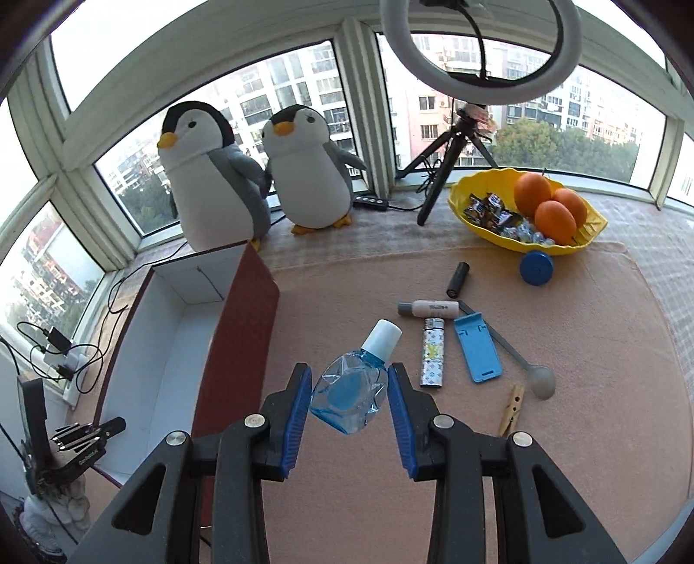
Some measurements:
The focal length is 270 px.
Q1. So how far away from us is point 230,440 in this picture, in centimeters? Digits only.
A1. 6.6

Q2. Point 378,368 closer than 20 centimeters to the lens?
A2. Yep

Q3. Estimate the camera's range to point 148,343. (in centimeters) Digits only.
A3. 30.8

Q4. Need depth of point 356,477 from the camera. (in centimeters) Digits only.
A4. 21.9

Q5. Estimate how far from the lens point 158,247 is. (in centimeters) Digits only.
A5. 56.7

